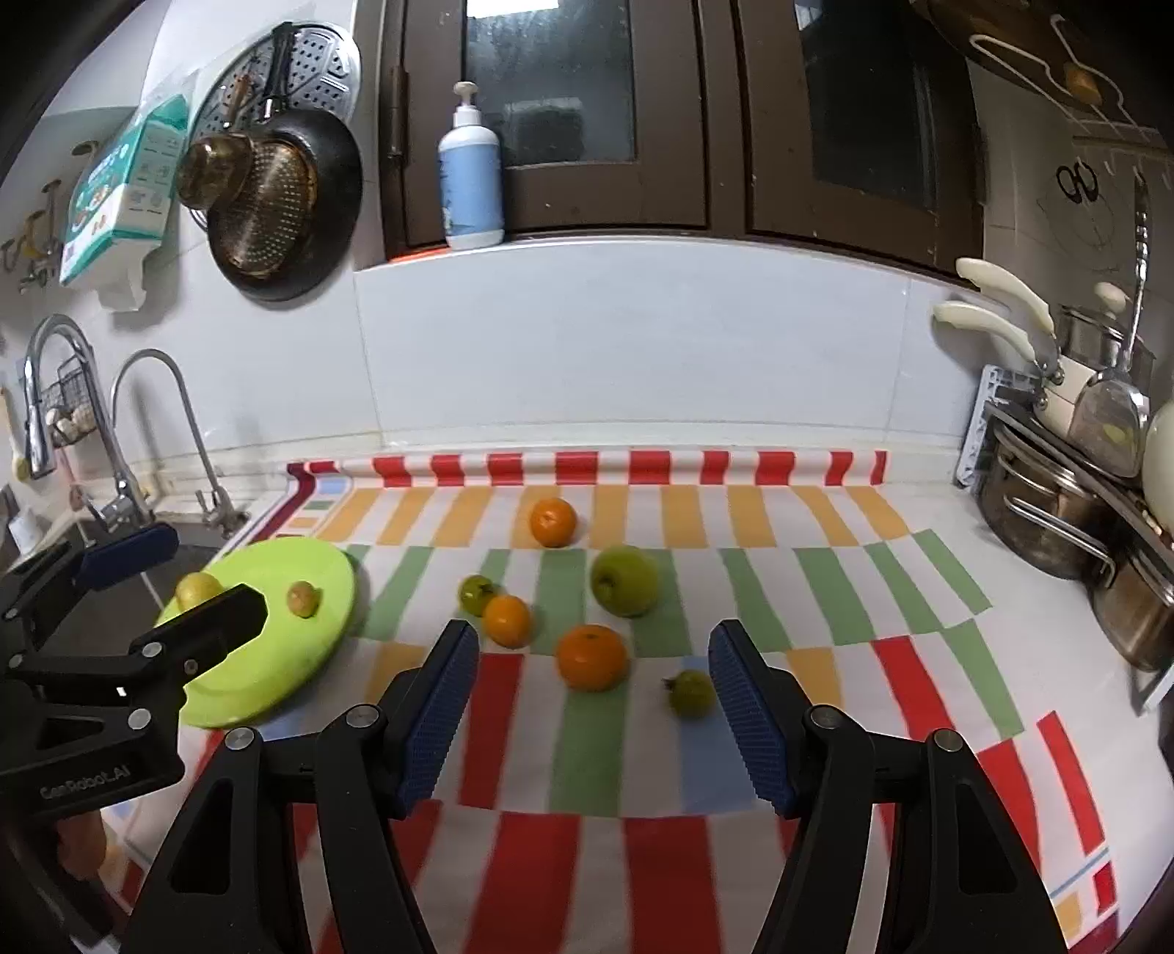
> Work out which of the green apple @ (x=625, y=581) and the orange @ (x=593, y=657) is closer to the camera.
the orange
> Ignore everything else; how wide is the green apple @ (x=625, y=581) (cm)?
about 5 cm
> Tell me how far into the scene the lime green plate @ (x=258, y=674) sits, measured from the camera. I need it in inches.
about 10 in
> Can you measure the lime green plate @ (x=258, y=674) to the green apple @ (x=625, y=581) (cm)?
about 28 cm
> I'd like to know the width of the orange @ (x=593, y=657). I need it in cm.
about 4 cm
